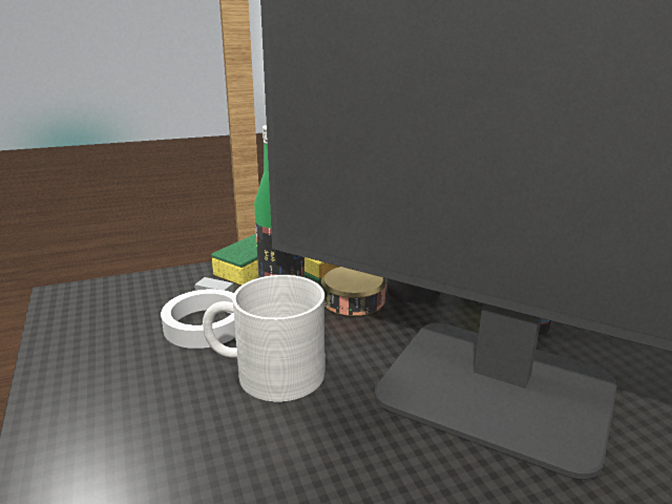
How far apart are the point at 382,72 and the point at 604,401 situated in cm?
38.7

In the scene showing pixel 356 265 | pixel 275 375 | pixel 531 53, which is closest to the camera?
pixel 531 53

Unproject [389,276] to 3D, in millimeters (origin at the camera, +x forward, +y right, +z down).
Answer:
(586, 56, 26)

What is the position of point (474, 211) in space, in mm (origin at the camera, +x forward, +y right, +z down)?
(510, 128, -37)

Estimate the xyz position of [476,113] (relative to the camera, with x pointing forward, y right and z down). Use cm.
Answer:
(47.7, 12.1, -12.0)

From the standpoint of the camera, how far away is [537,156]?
0.464m

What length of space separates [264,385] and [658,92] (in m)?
0.427

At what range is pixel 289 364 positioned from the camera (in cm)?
54.4

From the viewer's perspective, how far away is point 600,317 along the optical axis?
48.6 cm

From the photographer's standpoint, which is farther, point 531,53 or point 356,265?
point 356,265

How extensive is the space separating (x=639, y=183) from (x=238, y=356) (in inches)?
15.75

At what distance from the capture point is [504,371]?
1.860 feet

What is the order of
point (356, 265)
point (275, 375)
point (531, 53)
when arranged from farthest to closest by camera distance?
point (356, 265), point (275, 375), point (531, 53)

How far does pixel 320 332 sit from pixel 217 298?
20.7 cm

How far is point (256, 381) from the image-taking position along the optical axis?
55.7 centimetres

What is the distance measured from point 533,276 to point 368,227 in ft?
0.565

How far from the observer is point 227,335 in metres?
0.655

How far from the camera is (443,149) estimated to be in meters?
0.504

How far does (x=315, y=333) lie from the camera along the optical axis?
0.550 m

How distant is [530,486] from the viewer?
0.461 metres

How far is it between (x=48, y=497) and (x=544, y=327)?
53.8 cm
